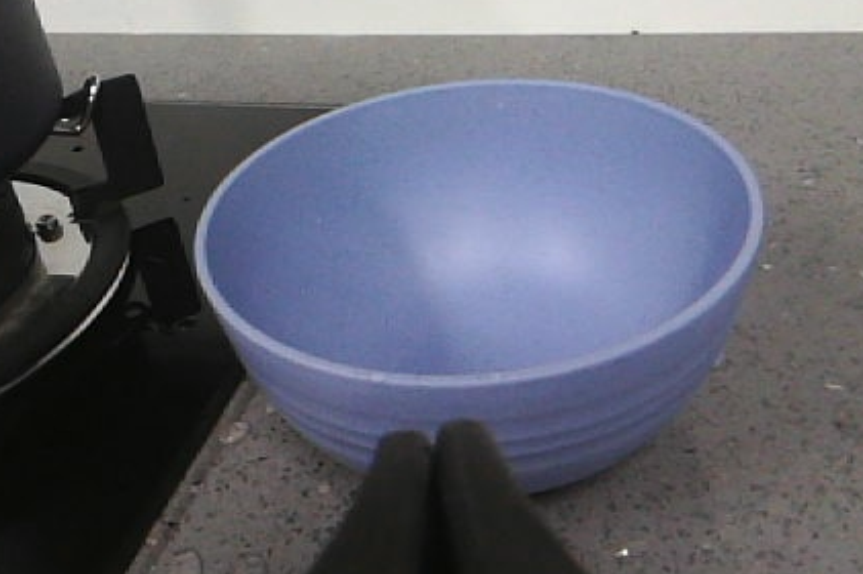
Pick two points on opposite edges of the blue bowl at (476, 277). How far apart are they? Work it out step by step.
Physical size ≈ 13.4 cm
Edge pixels: (193, 239), (733, 310)
Size in pixels = √((733 - 193)² + (310 - 239)²) = 545 px
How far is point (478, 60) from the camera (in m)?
0.52
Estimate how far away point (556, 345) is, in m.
0.31
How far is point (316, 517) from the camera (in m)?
0.27
